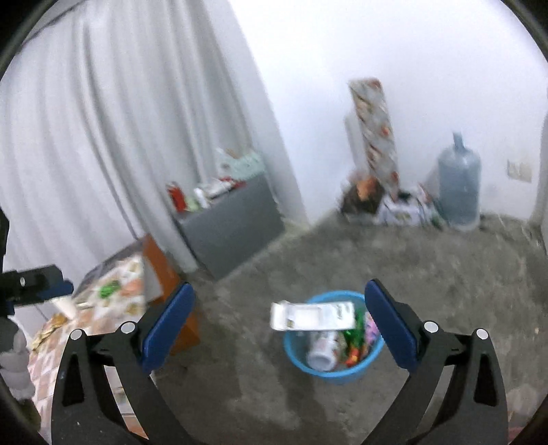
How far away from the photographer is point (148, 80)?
87.8 centimetres

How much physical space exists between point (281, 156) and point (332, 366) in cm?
108.2

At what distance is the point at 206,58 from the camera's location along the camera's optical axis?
1026mm

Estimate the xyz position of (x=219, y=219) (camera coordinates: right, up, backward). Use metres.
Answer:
(-0.315, 0.033, -1.078)

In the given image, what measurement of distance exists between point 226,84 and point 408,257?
1.497 meters

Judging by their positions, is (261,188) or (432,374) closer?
(432,374)

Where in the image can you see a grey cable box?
(313, 316)

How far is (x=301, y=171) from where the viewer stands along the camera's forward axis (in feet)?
4.016

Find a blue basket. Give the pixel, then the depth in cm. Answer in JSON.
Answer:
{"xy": [329, 375], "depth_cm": 36.5}

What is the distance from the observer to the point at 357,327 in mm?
446

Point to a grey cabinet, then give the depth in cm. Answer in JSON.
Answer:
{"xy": [233, 219], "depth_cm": 113.0}

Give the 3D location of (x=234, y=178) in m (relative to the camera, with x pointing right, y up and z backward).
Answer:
(-0.260, 0.273, -1.182)

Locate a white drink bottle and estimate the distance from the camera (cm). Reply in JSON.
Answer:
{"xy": [322, 351], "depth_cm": 42.7}

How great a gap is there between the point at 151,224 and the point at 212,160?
0.580 meters

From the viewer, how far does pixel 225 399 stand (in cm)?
51.7

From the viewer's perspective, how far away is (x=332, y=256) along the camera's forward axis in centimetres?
103.7

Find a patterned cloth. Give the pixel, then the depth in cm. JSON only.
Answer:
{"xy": [110, 298], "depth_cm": 41.3}

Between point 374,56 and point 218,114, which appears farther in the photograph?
point 218,114

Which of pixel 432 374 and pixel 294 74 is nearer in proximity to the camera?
pixel 432 374

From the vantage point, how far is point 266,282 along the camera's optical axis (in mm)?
1019

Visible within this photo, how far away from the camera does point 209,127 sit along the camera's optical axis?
1.226 metres

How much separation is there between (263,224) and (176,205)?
0.545m
